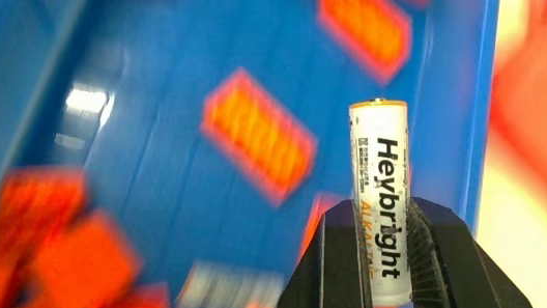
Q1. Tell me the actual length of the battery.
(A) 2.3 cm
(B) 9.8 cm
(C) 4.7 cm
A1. C

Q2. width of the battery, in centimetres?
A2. 1.2 cm

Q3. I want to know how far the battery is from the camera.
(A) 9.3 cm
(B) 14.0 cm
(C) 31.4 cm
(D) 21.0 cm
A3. A

